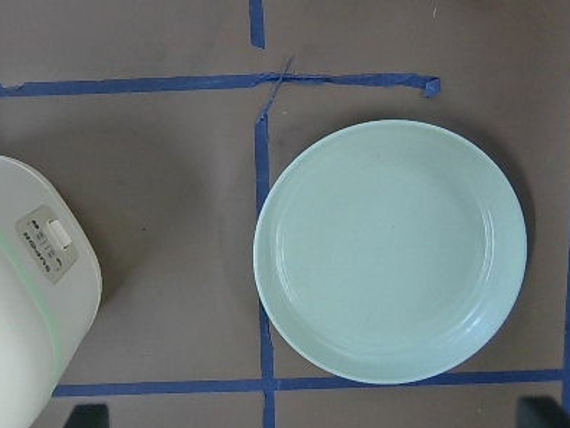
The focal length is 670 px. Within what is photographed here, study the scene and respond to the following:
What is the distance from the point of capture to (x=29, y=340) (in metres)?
0.348

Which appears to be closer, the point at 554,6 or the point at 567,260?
the point at 554,6

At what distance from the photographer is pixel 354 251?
509 millimetres

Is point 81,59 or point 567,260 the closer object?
point 81,59

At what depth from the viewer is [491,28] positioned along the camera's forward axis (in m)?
0.482

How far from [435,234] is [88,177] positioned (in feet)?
0.872

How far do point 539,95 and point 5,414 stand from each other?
412 millimetres

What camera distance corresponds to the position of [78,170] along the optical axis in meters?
0.499

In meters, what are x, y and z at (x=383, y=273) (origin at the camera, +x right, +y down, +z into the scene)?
(0.075, 0.045, 0.515)

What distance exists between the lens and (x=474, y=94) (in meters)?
0.493

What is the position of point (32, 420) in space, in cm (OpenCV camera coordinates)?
(-13.7, 11.1, 36.4)

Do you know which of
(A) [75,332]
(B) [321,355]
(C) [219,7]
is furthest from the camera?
(B) [321,355]

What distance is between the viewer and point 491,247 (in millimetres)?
505

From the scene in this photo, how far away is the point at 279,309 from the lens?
50.6 centimetres

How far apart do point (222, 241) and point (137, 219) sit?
0.067 meters

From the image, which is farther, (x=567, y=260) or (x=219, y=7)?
(x=567, y=260)

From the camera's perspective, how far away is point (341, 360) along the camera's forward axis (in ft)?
1.703

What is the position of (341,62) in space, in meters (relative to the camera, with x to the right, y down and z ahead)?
(0.042, -0.111, 0.486)

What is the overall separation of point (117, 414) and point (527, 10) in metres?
0.444

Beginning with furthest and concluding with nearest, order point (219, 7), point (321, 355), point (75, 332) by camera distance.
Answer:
1. point (321, 355)
2. point (219, 7)
3. point (75, 332)

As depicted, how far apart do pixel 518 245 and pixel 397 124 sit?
0.419ft

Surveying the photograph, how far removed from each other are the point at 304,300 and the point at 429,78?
19.1 cm

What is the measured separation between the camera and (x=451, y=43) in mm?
484
